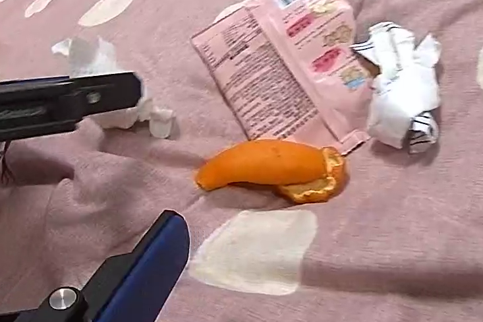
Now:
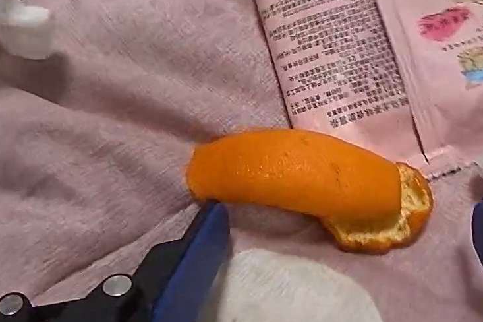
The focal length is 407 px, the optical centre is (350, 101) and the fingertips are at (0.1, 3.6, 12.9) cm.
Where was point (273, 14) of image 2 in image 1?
[229, 88]
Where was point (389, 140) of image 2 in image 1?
[314, 138]
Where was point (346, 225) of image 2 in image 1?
[296, 189]
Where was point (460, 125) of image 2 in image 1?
[355, 116]
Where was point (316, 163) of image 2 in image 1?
[264, 151]
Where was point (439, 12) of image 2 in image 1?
[321, 55]
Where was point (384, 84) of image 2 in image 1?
[302, 107]
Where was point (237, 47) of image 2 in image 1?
[214, 114]
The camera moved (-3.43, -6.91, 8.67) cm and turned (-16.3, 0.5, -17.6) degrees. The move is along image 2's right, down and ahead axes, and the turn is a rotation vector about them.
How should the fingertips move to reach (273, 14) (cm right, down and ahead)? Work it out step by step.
Match in image 1: (229, 88)
Lens distortion: small
Corrected for the turn = (229, 88) rotated by (16.3, -0.5, 17.6) degrees = (246, -71)
Parallax in y = -71 - 14 = -85 px
Pixels from centre = -71 - 101 = -172 px
Depth = (focal length * move down - pixels from centre * move ahead) / parallax = (407 * (-6.91) - (-172) * 8.67) / (-85) = (-2812.37 - (-1491.24)) / (-85) = -1321.13 / (-85) = 15.5 cm
Right of the camera = (x - centre x) * depth / focal length = (273 - 350) * 15.5 / 407 = -2.9 cm
Down from the camera = (y - centre y) * depth / focal length = (14 - 101) * 15.5 / 407 = -3.3 cm
From the fingertips = (right, down, depth) - fingertips = (-2.9, -3.3, 15.5) - (0.1, 3.6, 12.9) = (-3.0, -6.9, 2.6) cm
If I closed now, would that point be between the fingertips? no
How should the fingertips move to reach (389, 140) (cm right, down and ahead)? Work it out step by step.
Match in image 1: (314, 138)
Lens distortion: small
Corrected for the turn = (314, 138) rotated by (16.3, -0.5, 17.6) degrees = (318, 9)
Parallax in y = 9 - 140 = -131 px
Pixels from centre = 9 - 101 = -92 px
Depth = (focal length * move down - pixels from centre * move ahead) / parallax = (407 * (-6.91) - (-92) * 8.67) / (-131) = (-2812.37 - (-797.64)) / (-131) = -2014.73 / (-131) = 15.4 cm
Right of the camera = (x - centre x) * depth / focal length = (389 - 350) * 15.4 / 407 = 1.5 cm
Down from the camera = (y - centre y) * depth / focal length = (140 - 101) * 15.4 / 407 = 1.5 cm
From the fingertips = (right, down, depth) - fingertips = (1.5, 1.5, 15.4) - (0.1, 3.6, 12.9) = (1.4, -2.1, 2.5) cm
If I closed now, would that point be between the fingertips? no
